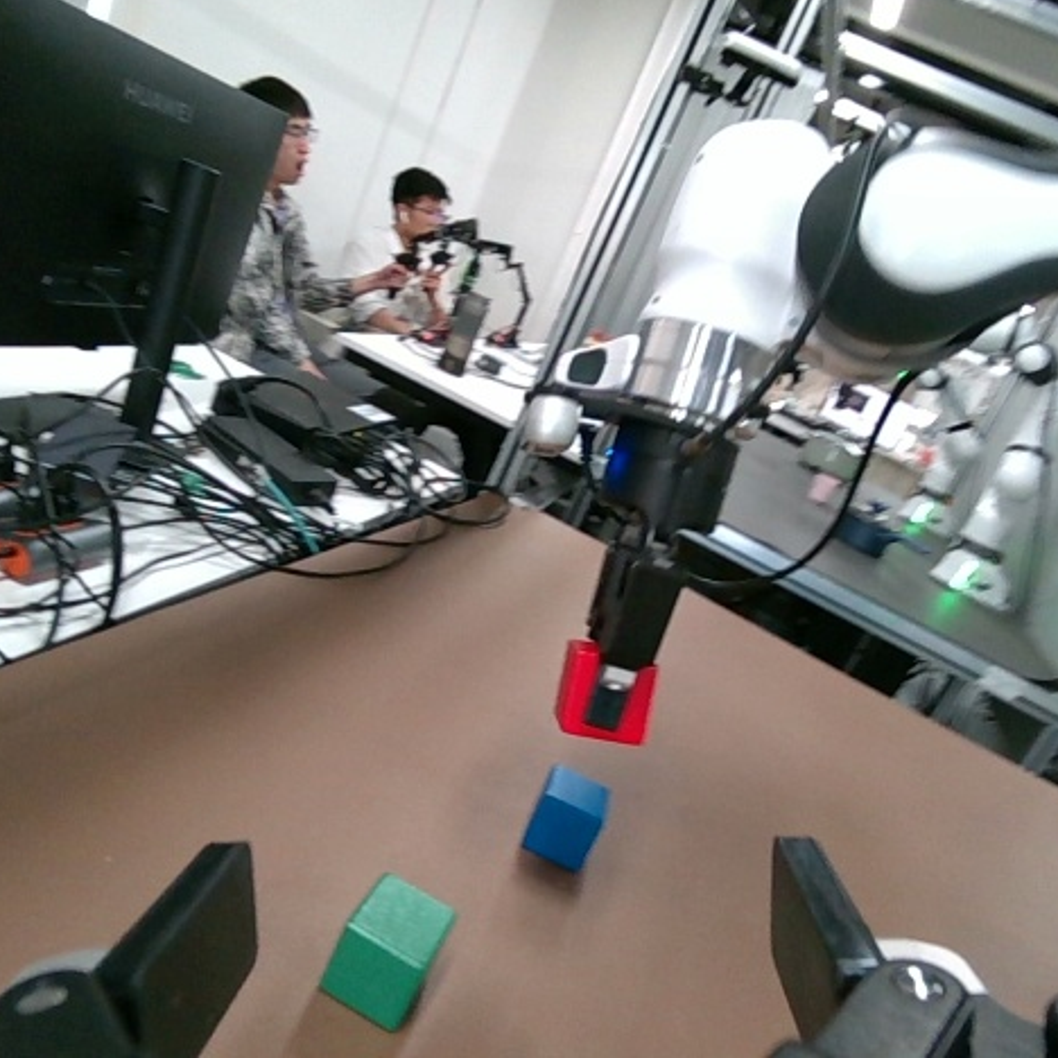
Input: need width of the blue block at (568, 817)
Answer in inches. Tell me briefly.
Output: That'd be about 1.9 in.
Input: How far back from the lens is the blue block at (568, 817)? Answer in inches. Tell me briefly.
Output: It's 24.6 in away.
